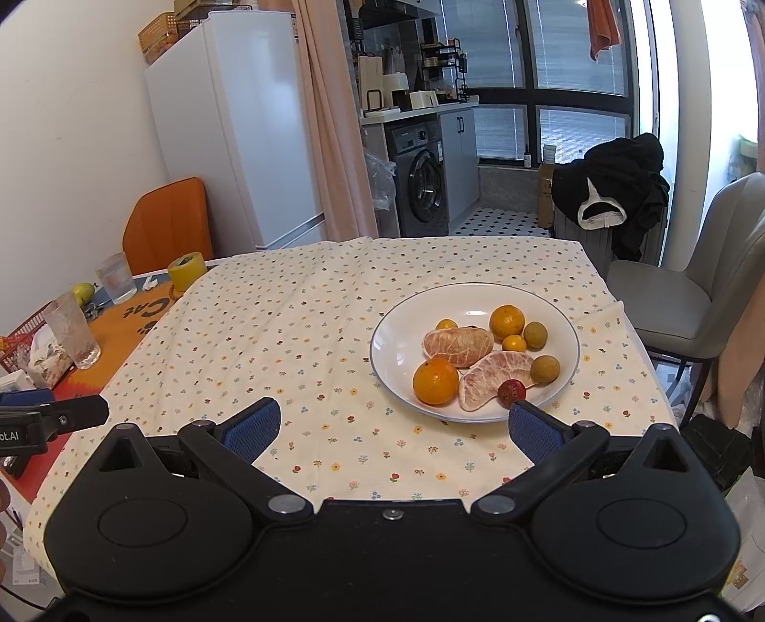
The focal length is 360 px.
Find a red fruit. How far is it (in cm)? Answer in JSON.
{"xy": [511, 389], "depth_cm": 29.6}
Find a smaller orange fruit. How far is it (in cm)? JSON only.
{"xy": [436, 379], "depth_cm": 30.9}
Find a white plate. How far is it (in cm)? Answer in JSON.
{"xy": [397, 355], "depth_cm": 36.9}
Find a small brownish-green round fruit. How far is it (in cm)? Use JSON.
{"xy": [545, 368], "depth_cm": 30.2}
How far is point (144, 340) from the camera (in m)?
0.481
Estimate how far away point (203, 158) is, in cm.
104.6
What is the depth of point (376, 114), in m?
1.531
